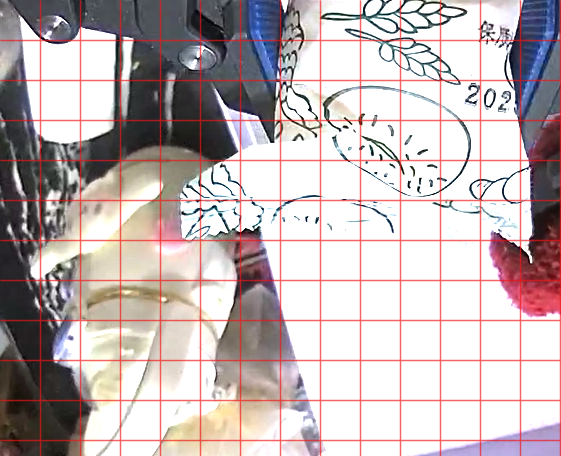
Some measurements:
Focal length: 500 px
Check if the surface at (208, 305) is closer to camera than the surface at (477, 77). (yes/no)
No
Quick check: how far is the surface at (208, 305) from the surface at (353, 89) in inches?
7.8
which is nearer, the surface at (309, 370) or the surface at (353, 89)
surface at (353, 89)
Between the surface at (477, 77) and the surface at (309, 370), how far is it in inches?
10.5
